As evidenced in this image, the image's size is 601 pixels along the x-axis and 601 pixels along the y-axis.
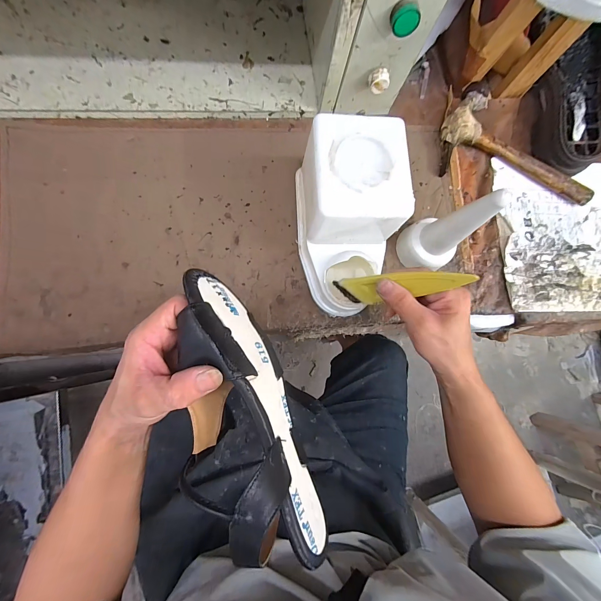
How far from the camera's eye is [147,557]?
1.323 ft

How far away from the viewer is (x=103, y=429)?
0.771 feet

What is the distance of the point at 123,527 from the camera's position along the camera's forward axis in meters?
0.271

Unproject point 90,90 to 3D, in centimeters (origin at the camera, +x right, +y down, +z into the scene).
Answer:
(-27.4, -27.2, 38.2)

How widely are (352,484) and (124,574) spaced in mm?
312

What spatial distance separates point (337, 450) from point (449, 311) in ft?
1.126

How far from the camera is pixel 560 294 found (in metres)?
0.418

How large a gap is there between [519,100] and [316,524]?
625 millimetres

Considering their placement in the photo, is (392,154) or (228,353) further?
(392,154)

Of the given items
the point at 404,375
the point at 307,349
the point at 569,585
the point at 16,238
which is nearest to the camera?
the point at 569,585

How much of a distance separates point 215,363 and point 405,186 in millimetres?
246

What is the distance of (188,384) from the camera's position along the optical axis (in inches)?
7.71

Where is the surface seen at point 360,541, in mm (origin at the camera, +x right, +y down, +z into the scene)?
(65, 262, 320)

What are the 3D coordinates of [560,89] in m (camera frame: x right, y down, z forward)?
(0.369, -0.300, 0.417)

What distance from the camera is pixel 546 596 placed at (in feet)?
0.782

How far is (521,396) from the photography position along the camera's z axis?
3.638ft

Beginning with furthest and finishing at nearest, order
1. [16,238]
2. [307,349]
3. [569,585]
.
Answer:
1. [307,349]
2. [16,238]
3. [569,585]

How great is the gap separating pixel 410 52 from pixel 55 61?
452 millimetres

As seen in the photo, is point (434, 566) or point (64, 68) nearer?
point (434, 566)

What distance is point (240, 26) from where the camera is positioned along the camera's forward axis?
1.404ft

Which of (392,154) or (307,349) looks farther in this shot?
(307,349)

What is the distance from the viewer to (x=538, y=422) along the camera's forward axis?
1093 millimetres
